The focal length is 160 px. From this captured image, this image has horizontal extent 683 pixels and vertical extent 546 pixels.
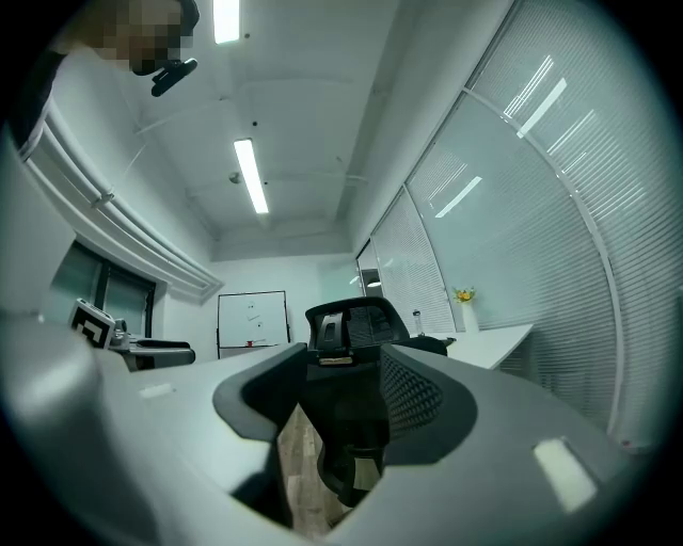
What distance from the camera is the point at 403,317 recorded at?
1.85 meters

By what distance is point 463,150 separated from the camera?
851mm

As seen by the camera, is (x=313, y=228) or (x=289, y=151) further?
(x=313, y=228)

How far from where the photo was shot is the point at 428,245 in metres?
1.39

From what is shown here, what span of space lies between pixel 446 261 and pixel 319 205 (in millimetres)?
2756

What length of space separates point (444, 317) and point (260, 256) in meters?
3.31

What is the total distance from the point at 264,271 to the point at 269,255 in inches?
14.34

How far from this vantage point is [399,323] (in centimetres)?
44.8

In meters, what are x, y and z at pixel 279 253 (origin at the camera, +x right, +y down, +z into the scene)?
(-1.322, -0.320, 3.275)

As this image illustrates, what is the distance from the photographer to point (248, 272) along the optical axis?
118.52 inches

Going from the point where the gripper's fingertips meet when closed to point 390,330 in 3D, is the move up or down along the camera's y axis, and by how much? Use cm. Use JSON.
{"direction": "down", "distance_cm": 13.1}

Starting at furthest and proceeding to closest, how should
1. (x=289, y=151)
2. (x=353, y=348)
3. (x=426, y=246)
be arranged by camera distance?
(x=289, y=151)
(x=426, y=246)
(x=353, y=348)

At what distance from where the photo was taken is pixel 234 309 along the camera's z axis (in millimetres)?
2415

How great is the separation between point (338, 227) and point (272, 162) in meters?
2.04

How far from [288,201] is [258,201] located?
1.01 meters

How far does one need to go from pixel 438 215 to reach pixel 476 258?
0.50 metres

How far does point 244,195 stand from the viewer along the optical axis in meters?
2.54

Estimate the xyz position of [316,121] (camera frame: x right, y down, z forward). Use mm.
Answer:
(-323, -1895, 1630)

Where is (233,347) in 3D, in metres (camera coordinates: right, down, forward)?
(-1.790, 1.305, 2.215)

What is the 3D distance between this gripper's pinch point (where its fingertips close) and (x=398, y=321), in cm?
40.0

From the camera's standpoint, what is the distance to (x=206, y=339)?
240.0cm

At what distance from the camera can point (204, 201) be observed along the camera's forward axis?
2328 mm

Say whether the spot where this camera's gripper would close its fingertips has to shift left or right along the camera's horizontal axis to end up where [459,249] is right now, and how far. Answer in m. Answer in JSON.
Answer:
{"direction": "right", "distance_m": 0.904}

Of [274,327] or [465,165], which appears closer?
[465,165]

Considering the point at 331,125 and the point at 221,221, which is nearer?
the point at 331,125

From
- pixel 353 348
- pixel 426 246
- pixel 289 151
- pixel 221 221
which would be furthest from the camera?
pixel 221 221

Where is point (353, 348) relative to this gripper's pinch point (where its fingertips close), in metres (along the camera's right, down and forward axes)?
(0.036, 0.140, 0.258)
